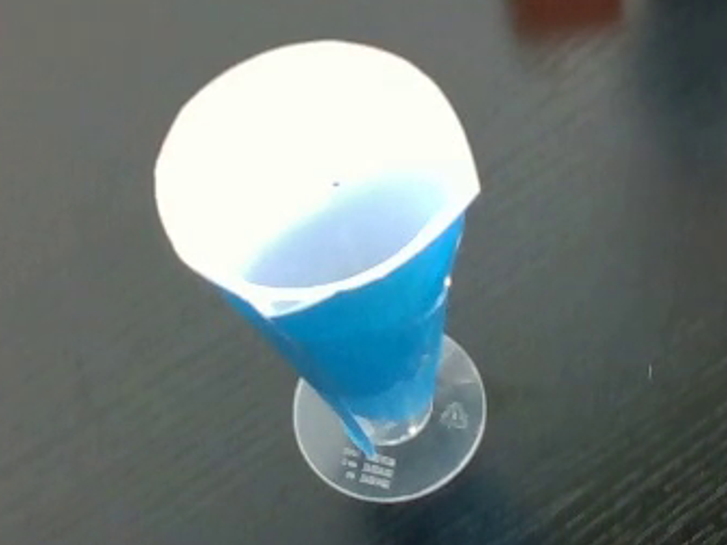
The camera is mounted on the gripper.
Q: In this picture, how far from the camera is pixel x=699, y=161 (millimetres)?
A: 381 millimetres, roughly.
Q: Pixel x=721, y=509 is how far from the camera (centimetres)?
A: That's 33.0 centimetres.
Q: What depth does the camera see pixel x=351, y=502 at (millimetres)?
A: About 345 millimetres.
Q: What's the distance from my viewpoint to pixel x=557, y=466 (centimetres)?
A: It's roughly 34.2 centimetres from the lens.
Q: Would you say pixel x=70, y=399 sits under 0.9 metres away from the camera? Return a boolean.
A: True
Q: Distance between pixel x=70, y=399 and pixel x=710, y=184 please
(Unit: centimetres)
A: My estimate is 19.1 centimetres.
